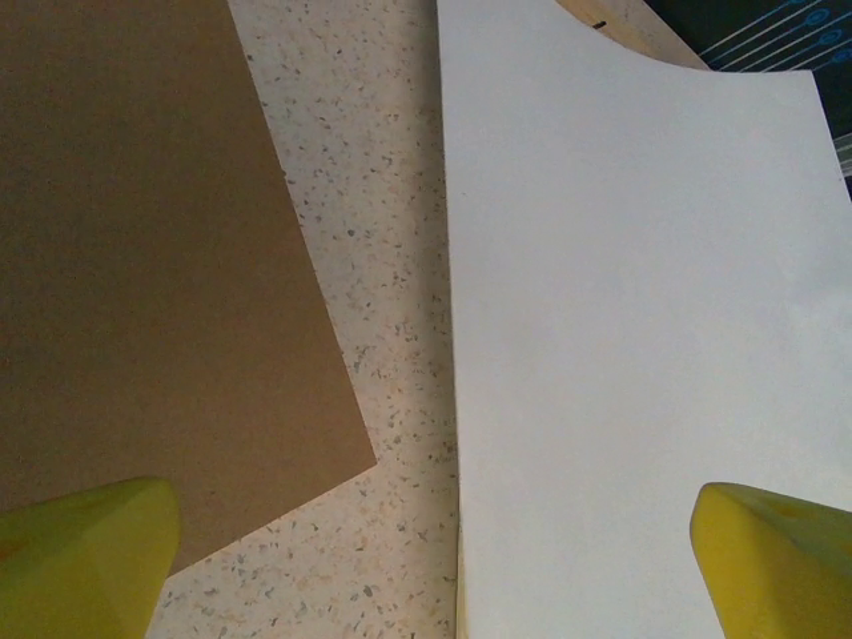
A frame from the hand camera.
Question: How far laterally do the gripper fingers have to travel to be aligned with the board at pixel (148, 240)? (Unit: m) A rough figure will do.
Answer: left by 0.09

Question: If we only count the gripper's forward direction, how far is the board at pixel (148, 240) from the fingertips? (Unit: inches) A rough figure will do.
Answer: 4

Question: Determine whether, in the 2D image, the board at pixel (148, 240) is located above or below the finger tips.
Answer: above

